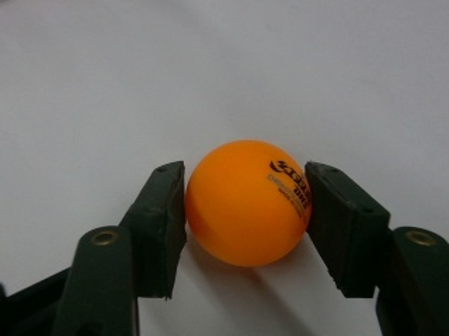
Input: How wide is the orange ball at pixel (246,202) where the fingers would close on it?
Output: Around 0.034 m across.
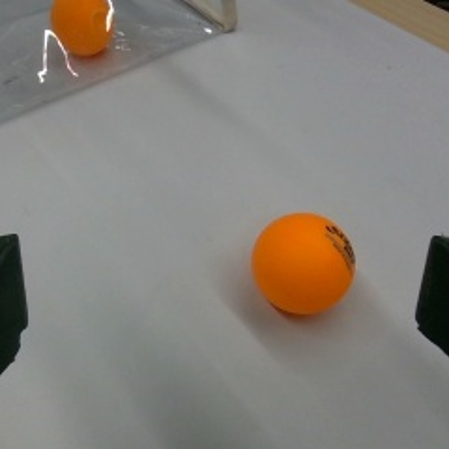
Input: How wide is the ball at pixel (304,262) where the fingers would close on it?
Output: Around 0.038 m across.
